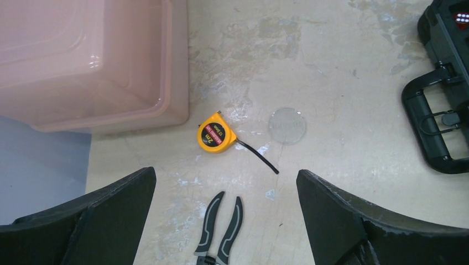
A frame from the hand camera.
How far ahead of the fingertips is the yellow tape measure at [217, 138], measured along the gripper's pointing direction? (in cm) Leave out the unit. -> 17.0
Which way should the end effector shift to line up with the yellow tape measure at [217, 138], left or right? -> left
